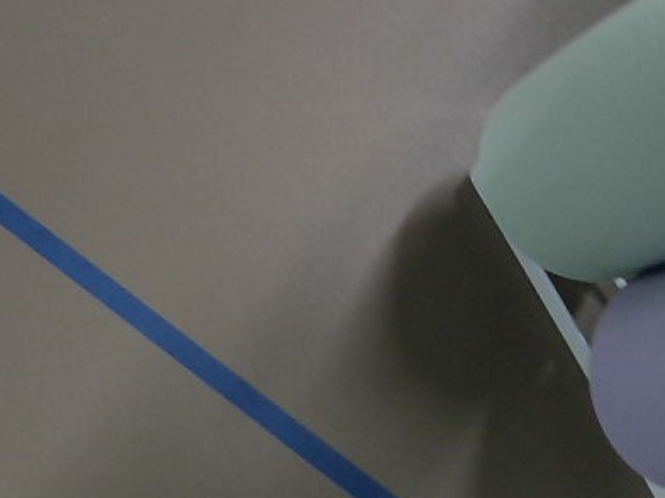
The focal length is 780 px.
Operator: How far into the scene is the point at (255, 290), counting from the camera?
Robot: ~310 mm
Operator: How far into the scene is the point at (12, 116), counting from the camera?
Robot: ~320 mm
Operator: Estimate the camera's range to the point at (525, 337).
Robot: ~313 mm
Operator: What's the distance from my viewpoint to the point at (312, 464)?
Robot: ~297 mm
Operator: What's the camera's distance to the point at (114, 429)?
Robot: ~295 mm
